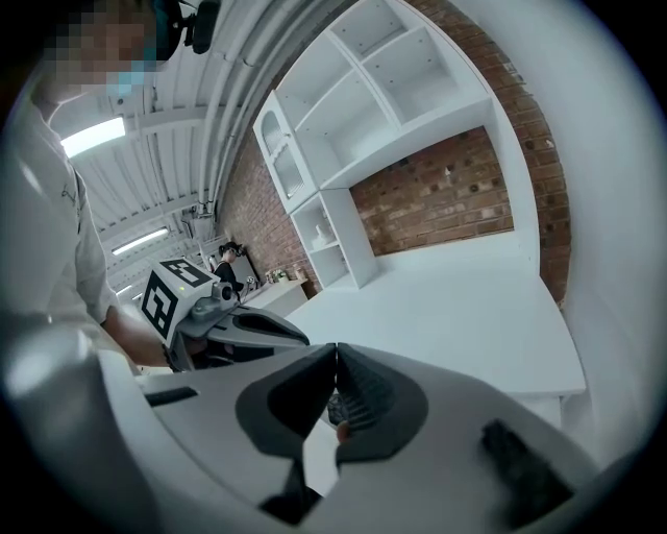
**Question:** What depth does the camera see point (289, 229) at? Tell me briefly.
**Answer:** That's 156.1 centimeters.

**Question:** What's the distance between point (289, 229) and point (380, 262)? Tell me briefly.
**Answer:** It comes to 104.3 centimeters.

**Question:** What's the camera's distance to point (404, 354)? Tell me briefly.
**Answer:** Approximately 32.9 centimeters.

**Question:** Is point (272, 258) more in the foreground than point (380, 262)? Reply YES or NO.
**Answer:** NO

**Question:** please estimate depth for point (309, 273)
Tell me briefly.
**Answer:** Estimated at 164.1 centimeters.

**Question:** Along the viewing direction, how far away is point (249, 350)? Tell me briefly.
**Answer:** 13.4 centimeters or so.

